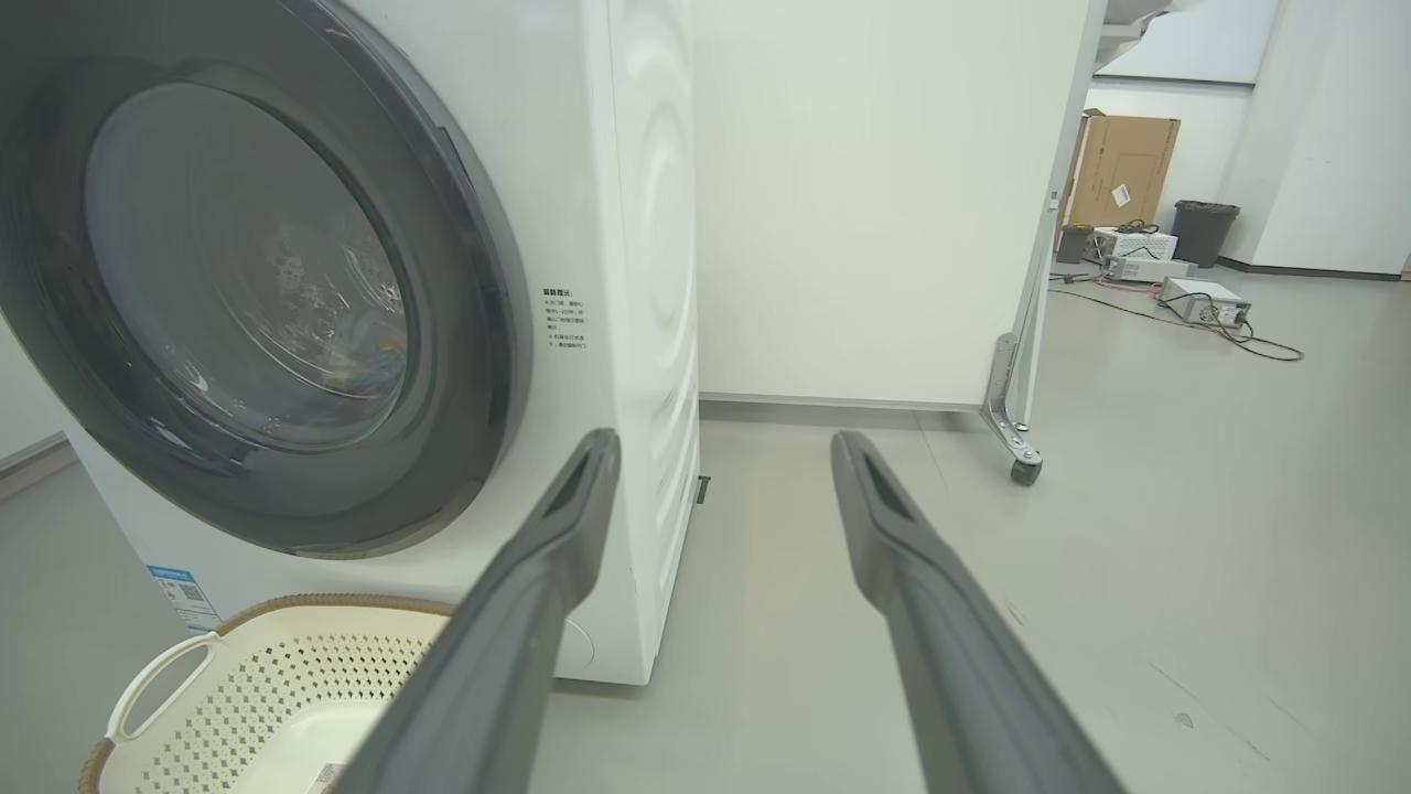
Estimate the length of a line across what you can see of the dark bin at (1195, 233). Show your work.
True span ≈ 23.5 cm
Edges: (1171, 230), (1225, 237)
Apparent span = sqrt((1225 - 1171)^2 + (237 - 230)^2) = 54 px
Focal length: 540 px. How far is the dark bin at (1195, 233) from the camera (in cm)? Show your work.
Distance from the camera = focal length * true span / apparent span = 540 * 23.5 / 54 = 235.0 cm
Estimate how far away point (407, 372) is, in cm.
39.3
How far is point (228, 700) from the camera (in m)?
0.491
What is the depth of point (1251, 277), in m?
2.262
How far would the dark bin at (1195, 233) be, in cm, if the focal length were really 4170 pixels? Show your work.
Distance from the camera = focal length * true span / apparent span = 4170 * 23.5 / 54 = 1814.7 cm
